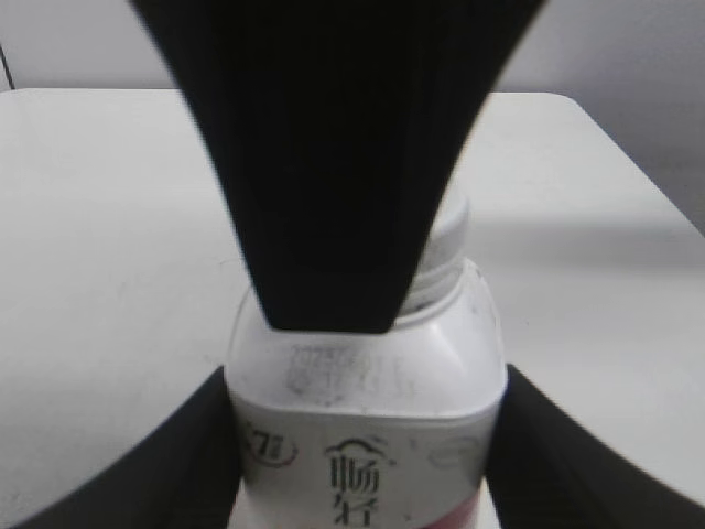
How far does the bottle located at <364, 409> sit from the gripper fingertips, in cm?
It measures 2.5 cm.
